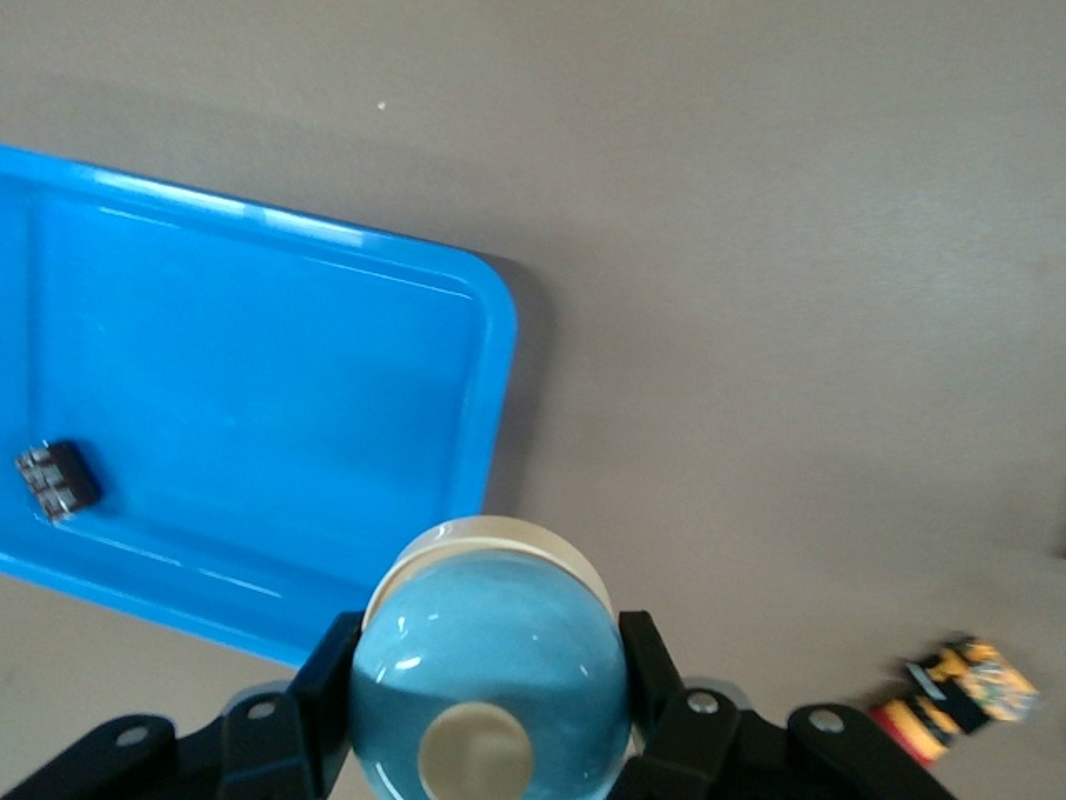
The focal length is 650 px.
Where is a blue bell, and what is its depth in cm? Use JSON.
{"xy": [488, 675], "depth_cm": 11.7}
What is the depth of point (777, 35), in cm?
29.3
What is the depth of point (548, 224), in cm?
33.0
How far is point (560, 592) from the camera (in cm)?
12.7
